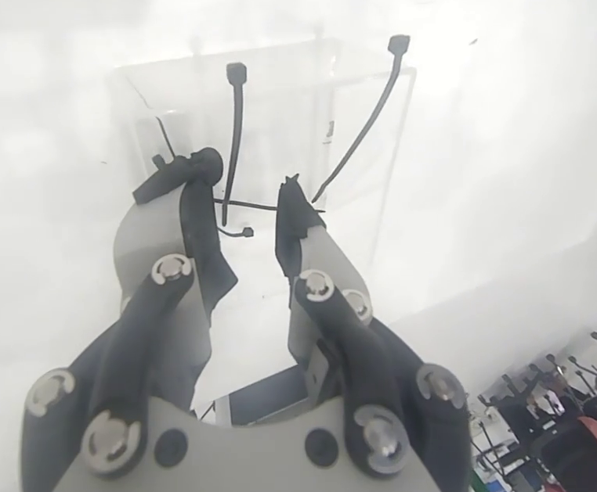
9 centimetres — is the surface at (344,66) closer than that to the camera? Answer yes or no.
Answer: no
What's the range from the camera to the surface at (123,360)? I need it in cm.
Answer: 7.2 centimetres
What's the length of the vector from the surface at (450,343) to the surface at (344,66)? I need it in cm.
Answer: 257.3 centimetres
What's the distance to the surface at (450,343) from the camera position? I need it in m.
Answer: 2.458 metres
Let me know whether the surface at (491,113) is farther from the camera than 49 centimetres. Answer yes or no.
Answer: no
